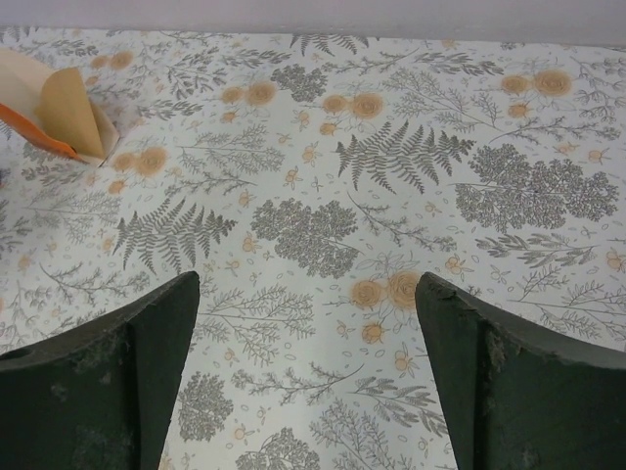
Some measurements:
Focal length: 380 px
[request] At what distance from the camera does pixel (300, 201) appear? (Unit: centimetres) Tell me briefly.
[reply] Pixel (300, 201) sits about 44.1 centimeters away.
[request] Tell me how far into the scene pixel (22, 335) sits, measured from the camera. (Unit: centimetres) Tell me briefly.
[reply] It's 43.9 centimeters away.
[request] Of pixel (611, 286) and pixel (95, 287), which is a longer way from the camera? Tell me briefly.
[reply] I'd go with pixel (95, 287).
